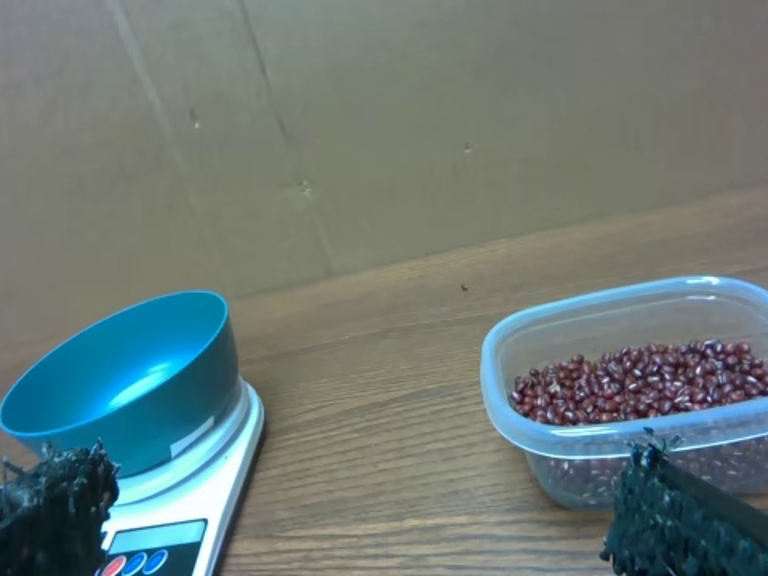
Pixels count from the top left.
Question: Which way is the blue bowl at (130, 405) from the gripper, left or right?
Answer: Left.

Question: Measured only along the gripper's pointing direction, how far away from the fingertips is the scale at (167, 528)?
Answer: 15.9 cm.

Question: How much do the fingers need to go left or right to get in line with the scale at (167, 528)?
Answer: 12.9 cm left.

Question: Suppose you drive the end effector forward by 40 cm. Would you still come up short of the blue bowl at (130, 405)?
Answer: No.

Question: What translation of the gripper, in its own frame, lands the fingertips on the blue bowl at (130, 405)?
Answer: 14.5 cm left, 12.4 cm down, 18.0 cm forward.

